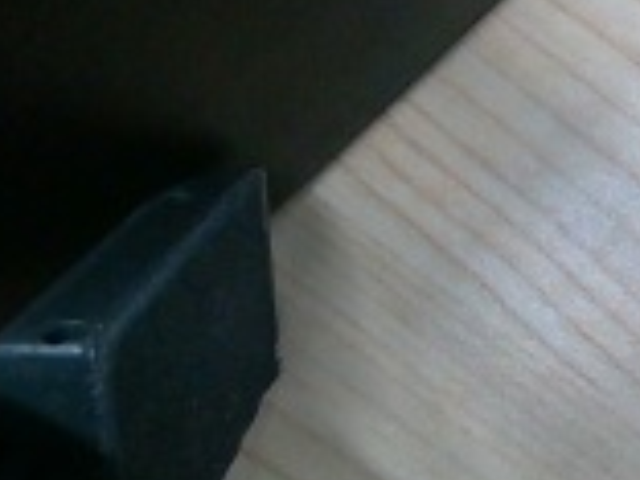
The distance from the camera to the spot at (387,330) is 4.1 in.
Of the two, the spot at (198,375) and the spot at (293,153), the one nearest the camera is the spot at (198,375).
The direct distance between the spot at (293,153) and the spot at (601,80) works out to 1.7 in.
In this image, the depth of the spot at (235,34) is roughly 3.4 in.
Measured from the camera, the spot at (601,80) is 4.5 in away.
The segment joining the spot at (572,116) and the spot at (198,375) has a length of 2.4 in.
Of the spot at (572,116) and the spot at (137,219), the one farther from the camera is the spot at (572,116).
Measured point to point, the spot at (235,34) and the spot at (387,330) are 1.5 in apart.
